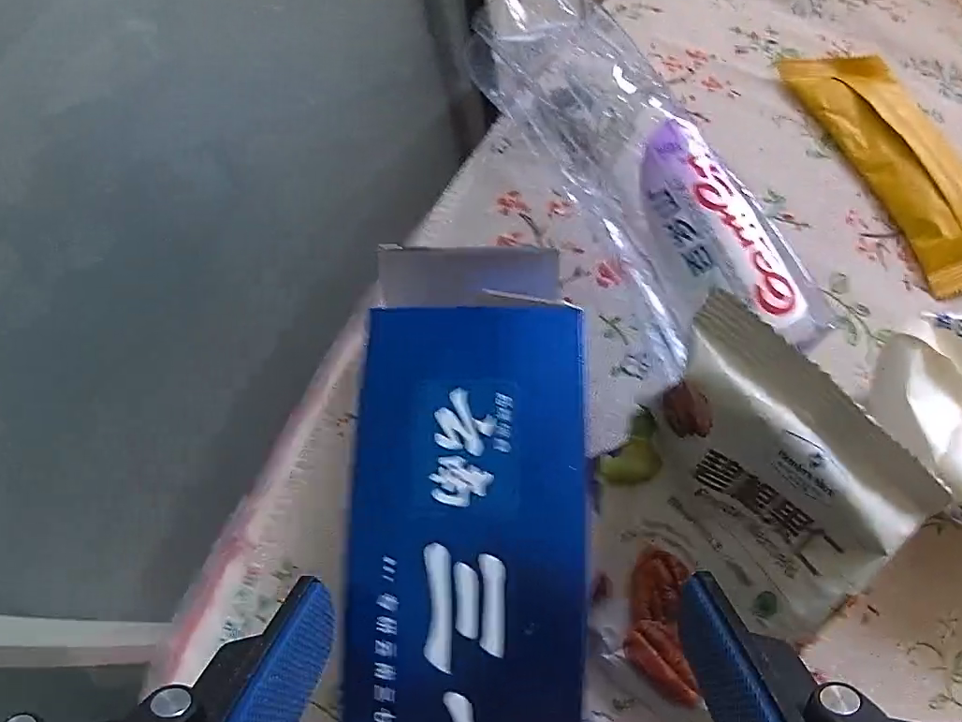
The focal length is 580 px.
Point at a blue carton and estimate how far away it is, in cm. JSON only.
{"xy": [471, 513], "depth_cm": 12.5}
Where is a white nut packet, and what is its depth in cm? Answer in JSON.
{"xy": [789, 476], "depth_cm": 11.5}
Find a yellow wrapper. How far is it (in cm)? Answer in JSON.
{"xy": [901, 167], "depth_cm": 17.8}
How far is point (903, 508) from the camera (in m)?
0.108
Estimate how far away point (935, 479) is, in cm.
10.4
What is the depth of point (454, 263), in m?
0.155
